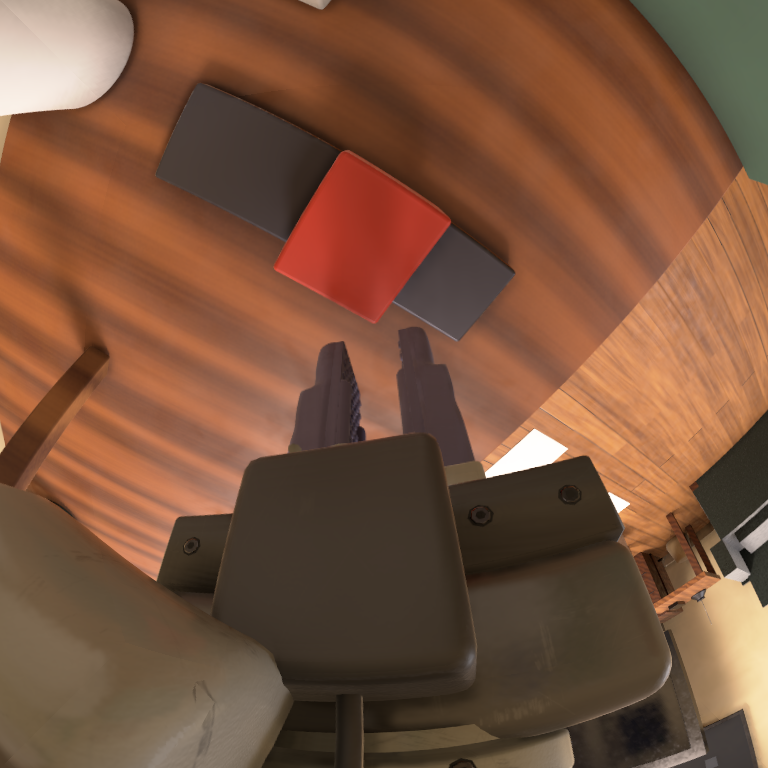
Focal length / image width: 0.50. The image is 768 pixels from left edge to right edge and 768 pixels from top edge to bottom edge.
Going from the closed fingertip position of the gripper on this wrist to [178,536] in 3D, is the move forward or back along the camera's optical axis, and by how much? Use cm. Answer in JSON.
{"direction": "back", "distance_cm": 8.4}

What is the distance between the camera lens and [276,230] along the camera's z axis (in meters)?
0.162

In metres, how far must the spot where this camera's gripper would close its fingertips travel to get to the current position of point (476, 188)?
0.099

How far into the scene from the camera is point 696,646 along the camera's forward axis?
1.860 meters

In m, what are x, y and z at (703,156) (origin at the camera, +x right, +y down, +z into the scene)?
(0.192, -0.137, 0.143)

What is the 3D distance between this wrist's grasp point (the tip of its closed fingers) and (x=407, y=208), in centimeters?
6.3

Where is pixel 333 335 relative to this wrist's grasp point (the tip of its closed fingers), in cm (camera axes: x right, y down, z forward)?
(-2.6, -1.8, 5.3)

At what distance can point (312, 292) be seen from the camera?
19.5 centimetres

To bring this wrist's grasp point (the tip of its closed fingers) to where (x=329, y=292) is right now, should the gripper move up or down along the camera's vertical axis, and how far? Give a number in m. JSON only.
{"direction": "up", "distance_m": 0.029}

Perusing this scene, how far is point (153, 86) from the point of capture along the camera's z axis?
0.121 meters

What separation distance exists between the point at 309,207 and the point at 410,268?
0.152 ft

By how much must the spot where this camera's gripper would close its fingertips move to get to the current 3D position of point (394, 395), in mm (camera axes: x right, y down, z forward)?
(9, 16, 79)

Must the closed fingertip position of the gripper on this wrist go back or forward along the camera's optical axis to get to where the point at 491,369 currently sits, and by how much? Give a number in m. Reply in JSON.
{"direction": "forward", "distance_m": 0.071}

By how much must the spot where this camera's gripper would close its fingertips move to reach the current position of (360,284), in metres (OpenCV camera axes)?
(-0.007, -0.031, -0.008)

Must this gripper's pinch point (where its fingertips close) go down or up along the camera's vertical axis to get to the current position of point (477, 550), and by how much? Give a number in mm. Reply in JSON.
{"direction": "down", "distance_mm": 37}

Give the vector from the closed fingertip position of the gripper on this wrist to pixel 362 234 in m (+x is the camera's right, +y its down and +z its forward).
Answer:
(-0.006, -0.048, -0.020)

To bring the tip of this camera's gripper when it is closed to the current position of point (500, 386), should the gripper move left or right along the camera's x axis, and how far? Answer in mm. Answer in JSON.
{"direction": "right", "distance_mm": 77}

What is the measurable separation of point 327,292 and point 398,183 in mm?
52

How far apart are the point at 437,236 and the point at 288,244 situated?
0.058 m

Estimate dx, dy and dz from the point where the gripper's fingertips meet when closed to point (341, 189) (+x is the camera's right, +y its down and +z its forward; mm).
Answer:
(-13, -62, -31)
